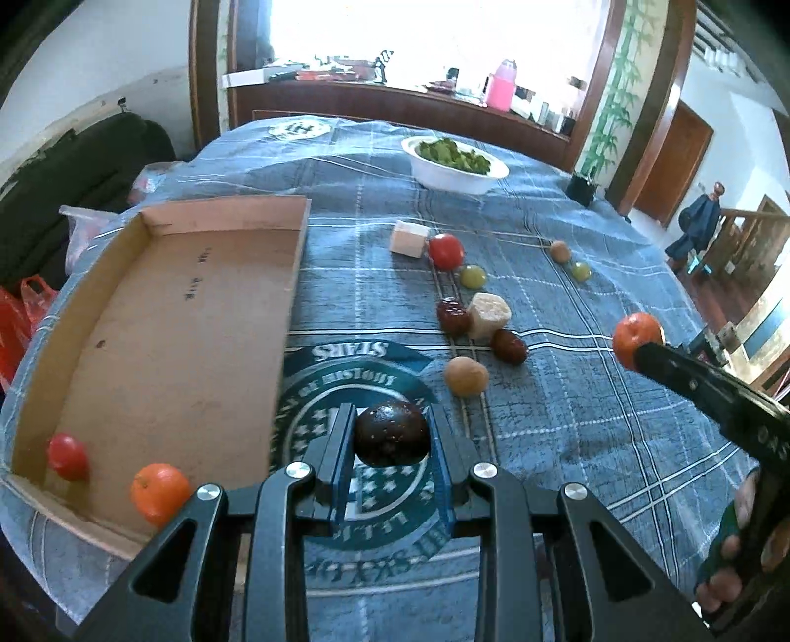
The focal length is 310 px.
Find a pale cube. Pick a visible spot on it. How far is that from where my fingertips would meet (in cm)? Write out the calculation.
Where the fingertips would meet: pixel (391, 413), depth ≈ 13.1 cm
Pale cube: pixel (408, 238), depth ≈ 25.7 cm
Ahead = object depth - fingertip depth = 25.7 - 13.1 = 12.6 cm
Right of the fingertips ≈ 1.5 cm
Down from the fingertips ≈ -11.8 cm
Straight-line distance = √(ahead² + right² + down²) = √(12.6² + 1.5² + (-11.8)²) = 17.3 cm
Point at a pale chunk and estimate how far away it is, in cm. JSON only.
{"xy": [489, 309], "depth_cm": 21.2}
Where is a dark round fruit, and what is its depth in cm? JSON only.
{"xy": [392, 435], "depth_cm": 10.6}
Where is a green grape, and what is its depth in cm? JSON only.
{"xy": [472, 275], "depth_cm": 25.1}
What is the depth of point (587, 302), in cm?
27.7
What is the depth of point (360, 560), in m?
0.121
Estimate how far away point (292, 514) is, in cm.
6.4
